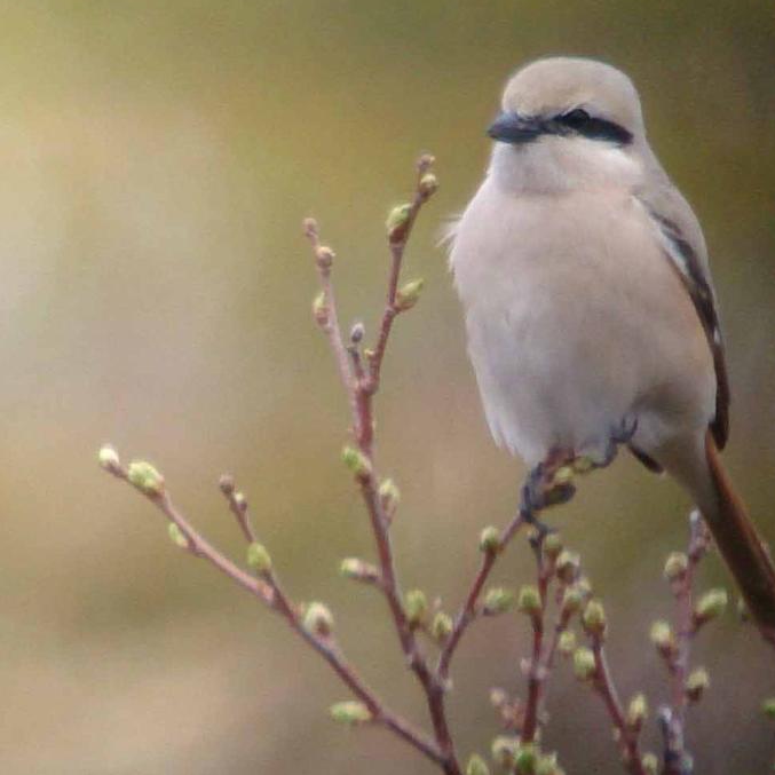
- how far away is the spot at pixel column 405, row 6 from the bird seen at column 599, row 305
Report lengths in centimeters. Roughly is fine. Use a full sentence.
- The bird seen at column 599, row 305 and the spot at pixel column 405, row 6 are 12 cm apart.
- What's the as-the-crow-flies distance from the spot at pixel column 295, row 18 to the spot at pixel column 489, row 341? Report lengths in centimeters. Roughly is fine. Use a full sentence.
- Measured point to point, the spot at pixel column 295, row 18 and the spot at pixel column 489, row 341 are 12 cm apart.
- What depth does the camera see the bird seen at column 599, row 305 at? Report lengths in centimeters. Roughly is fine. Use a full sentence.
- The camera is separated from the bird seen at column 599, row 305 by 55 cm.
- Determine whether the spot at pixel column 116, row 300 is located at a distance greater than 100 cm from the camera. True or false?
- False.
- What is the distance between the camera and the spot at pixel column 489, row 341? Report lengths in centimeters. Roughly is fine. Use a full sentence.
- The spot at pixel column 489, row 341 has a depth from the camera of 56 cm.
- How far is the spot at pixel column 295, row 18 from where the picture was taken? Report lengths in centimeters. Roughly is fine. Use a full sentence.
- The z-distance from the camera to the spot at pixel column 295, row 18 is 61 cm.
- distance camera the spot at pixel column 405, row 6
Report lengths in centimeters. Roughly is fine. Use a full sentence.
- Seen from the camera, the spot at pixel column 405, row 6 lies at a depth of 61 cm.
